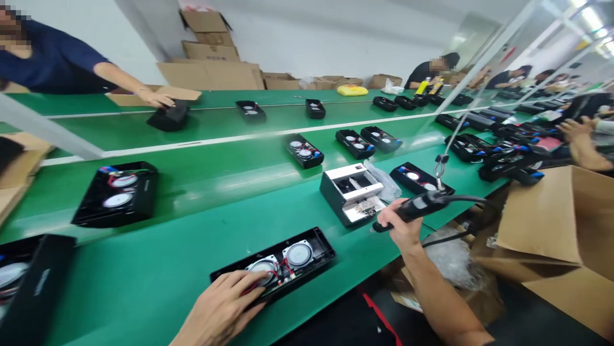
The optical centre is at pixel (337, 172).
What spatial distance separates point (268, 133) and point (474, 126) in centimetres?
148.8

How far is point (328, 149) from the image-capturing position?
2.016 m

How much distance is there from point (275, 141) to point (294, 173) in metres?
0.200

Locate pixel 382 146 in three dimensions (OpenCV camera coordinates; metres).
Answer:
(0.230, -0.174, 0.762)

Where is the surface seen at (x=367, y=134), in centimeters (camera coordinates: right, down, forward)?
(15.7, -26.9, 79.6)

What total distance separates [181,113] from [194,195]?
0.579 m

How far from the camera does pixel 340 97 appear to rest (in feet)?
4.402

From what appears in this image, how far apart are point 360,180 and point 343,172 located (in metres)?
0.088

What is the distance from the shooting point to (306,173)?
61.9 cm

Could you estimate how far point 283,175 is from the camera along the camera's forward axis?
597mm

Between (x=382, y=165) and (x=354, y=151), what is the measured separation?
181 mm

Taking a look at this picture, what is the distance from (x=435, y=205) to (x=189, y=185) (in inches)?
28.69

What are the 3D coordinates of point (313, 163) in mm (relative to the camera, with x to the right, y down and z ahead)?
(-95, -48, 604)

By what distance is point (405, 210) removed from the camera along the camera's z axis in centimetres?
27.6

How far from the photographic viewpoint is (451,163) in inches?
30.25

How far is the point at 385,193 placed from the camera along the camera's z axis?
40.1 centimetres

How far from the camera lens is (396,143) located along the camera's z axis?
0.747 m

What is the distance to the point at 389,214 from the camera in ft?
0.948
